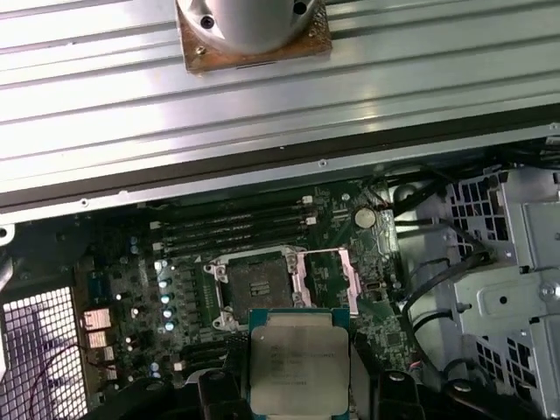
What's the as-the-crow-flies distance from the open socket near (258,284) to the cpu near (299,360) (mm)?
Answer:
It comes to 193mm.
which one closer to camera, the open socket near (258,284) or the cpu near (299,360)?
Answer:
The nearer one is the cpu.
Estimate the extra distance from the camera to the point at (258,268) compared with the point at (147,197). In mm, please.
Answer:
Approximately 145mm.
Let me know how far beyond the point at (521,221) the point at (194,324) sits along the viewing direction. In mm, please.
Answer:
Close to 67mm.
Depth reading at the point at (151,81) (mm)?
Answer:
Around 374mm.
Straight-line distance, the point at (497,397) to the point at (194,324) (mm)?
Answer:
roughly 281mm
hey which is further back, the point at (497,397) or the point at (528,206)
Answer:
The point at (528,206) is the farther one.
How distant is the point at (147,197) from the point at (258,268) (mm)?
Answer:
Best guess: 167mm.
